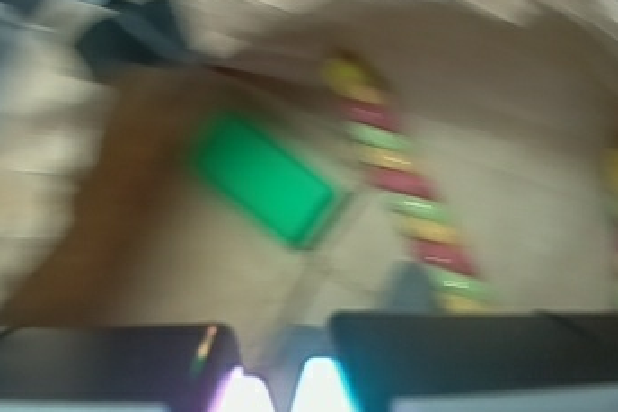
Input: What's your best estimate of how long the green block at x=238, y=157 is?
Output: 2.6 in.
Input: How wide do my fingers need to spread to hold the green block at x=238, y=157?
Output: 1.2 in.
